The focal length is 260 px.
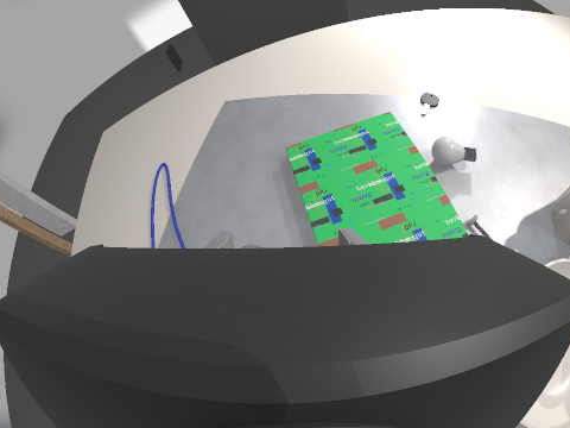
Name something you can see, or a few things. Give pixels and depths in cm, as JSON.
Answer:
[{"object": "bulb", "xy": [451, 152], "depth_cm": 23.8}, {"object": "bolt", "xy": [476, 226], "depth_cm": 21.8}, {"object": "key", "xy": [429, 101], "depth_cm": 30.8}, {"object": "book", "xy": [372, 186], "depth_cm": 26.4}]

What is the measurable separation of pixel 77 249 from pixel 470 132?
27.39 inches

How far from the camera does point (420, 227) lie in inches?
9.03

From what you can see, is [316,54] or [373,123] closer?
[373,123]

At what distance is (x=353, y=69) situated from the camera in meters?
0.385

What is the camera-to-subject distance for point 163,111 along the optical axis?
503 millimetres

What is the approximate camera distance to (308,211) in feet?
0.896

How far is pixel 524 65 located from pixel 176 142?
27.18 inches

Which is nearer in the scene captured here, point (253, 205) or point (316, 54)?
point (253, 205)

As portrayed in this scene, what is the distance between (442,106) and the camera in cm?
30.3

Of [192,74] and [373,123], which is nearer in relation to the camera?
[373,123]

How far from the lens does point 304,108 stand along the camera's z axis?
369 millimetres

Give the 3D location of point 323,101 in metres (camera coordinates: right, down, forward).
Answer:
(0.057, -0.169, 0.366)

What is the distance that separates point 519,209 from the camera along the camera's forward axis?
0.213m

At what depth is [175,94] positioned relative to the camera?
522 millimetres

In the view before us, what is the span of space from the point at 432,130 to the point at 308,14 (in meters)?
1.342

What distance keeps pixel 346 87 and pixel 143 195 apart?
0.375m

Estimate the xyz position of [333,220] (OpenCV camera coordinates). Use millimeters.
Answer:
(49, 7, 260)
